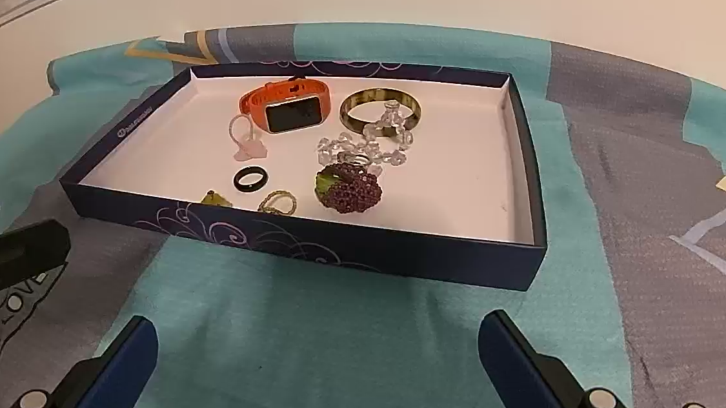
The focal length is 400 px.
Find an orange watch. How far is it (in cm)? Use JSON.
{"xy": [290, 104], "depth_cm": 28.3}
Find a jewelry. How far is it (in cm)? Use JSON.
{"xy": [247, 171], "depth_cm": 26.1}
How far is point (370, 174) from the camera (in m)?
0.228
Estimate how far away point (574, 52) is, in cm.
29.3
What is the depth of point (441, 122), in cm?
28.3
